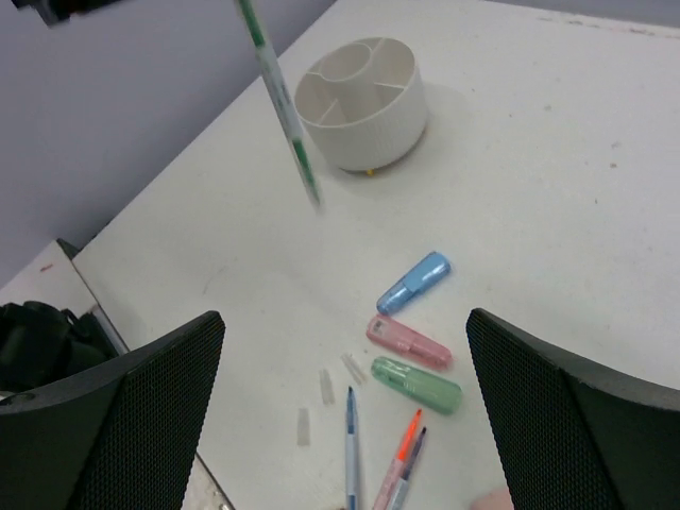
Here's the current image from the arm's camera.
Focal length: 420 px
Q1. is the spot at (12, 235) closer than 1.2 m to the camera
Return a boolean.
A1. true

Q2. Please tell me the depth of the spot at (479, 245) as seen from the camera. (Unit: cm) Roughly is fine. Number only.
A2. 43

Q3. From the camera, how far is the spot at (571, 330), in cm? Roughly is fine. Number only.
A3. 36

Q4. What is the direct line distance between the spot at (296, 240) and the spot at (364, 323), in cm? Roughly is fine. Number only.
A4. 15

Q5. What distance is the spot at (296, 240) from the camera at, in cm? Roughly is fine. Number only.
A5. 51

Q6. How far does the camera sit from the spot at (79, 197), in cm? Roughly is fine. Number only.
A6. 66

